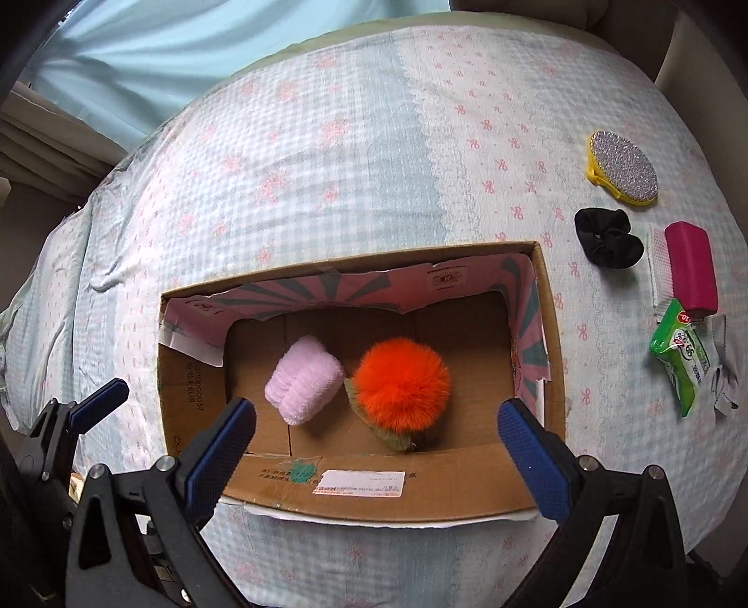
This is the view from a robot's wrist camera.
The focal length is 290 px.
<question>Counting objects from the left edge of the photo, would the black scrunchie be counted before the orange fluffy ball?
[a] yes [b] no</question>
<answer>b</answer>
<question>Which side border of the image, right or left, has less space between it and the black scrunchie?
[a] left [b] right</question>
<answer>b</answer>
